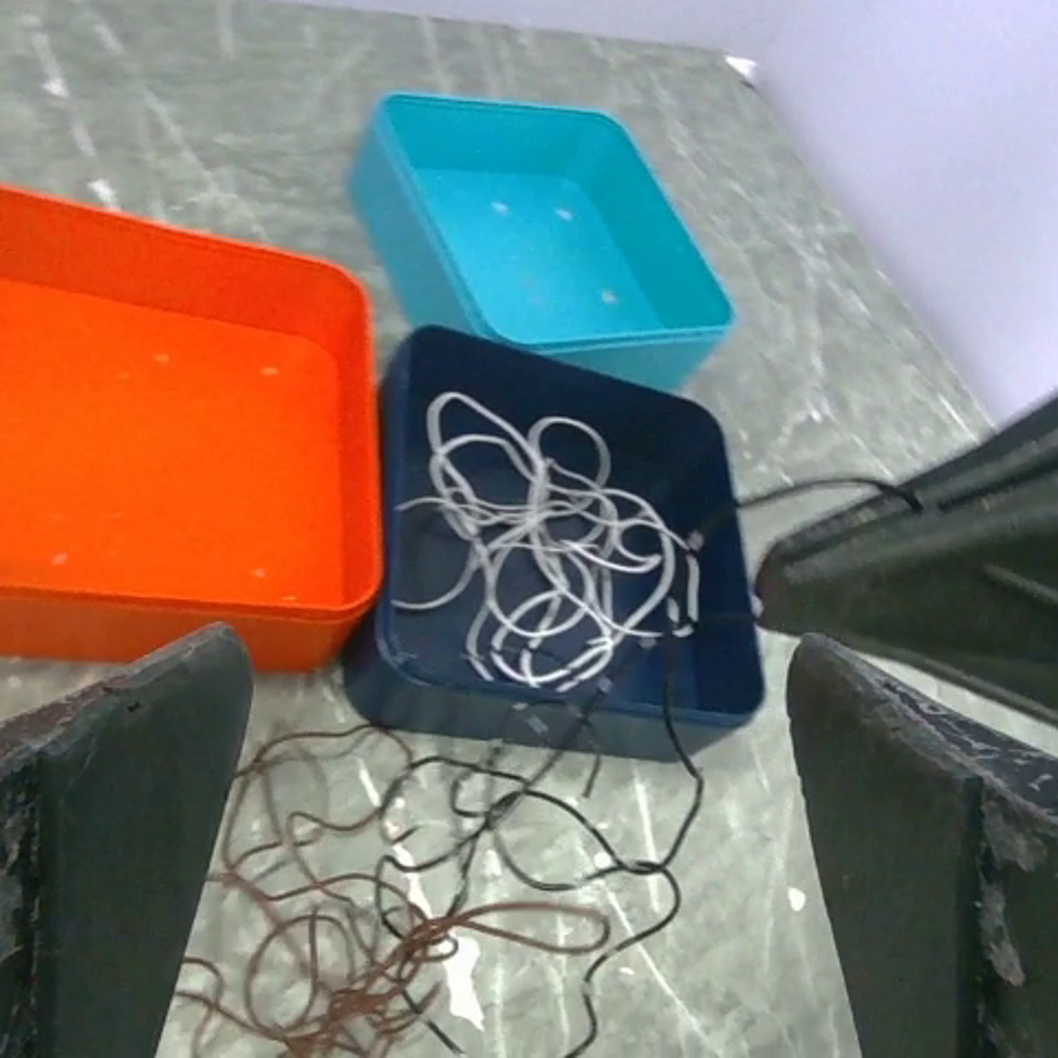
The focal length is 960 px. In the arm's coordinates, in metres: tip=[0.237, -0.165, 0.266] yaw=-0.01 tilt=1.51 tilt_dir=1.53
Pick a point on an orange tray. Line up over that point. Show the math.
Orange tray: pixel (111, 490)
Where the gripper would land: (218, 950)
Offset right in the picture ≈ -0.082 m
Offset up in the picture ≈ 0.174 m
Picture right, in the arm's axes = (cos(yaw), sin(yaw)) = (cos(-0.01), sin(-0.01)) = (1.000, -0.010)
Picture up, in the arm's axes = (-sin(yaw), cos(yaw)) = (0.010, 1.000)
Move = offset right × picture right + offset up × picture up = -0.082 × (1.000, -0.010) + 0.174 × (0.010, 1.000) = (-0.080, 0.175) m
Goal = tip + move = (0.237, -0.165) + (-0.080, 0.175) = (0.157, 0.010) m
Distance to move = √((-0.080)² + 0.175²) = 0.192 m
Lined up before the move (within 0.02 m)? 0.192 ≥ 0.02, so no
